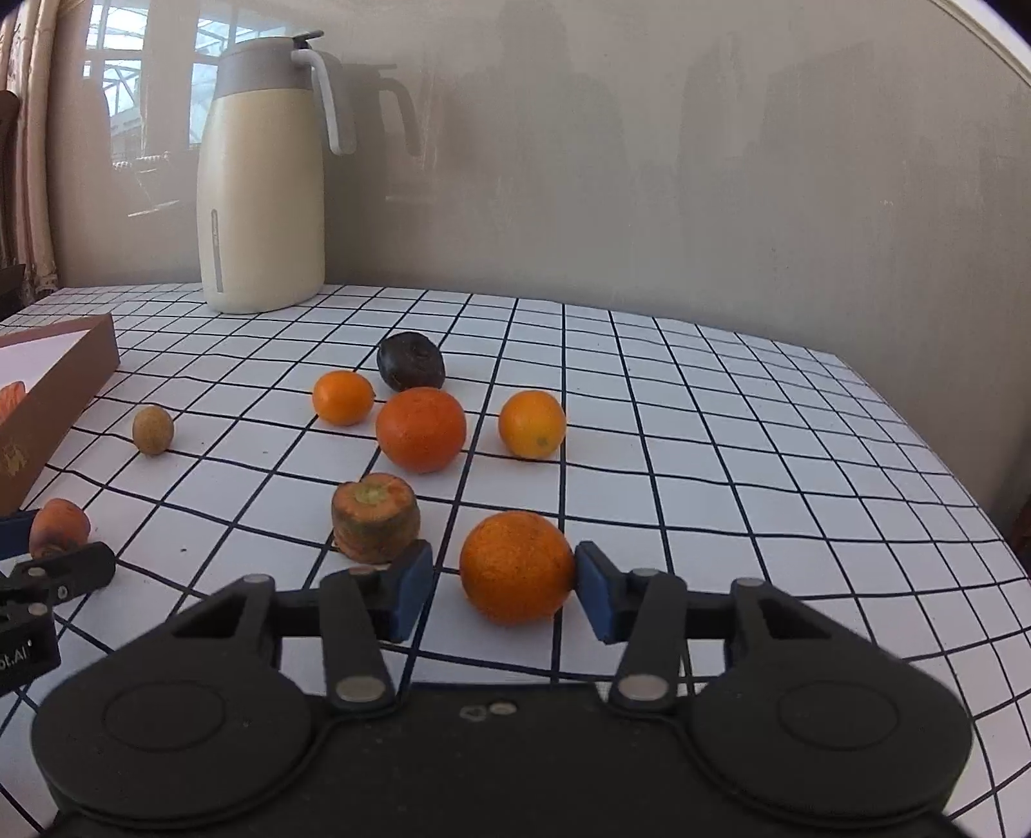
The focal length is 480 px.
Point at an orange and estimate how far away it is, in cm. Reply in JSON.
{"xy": [518, 568], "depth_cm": 13.1}
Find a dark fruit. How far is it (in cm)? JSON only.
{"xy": [412, 361], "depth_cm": 28.0}
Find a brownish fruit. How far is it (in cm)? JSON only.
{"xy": [153, 431], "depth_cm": 20.9}
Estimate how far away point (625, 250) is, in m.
0.465
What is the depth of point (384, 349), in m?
0.283
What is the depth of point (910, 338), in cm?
44.8
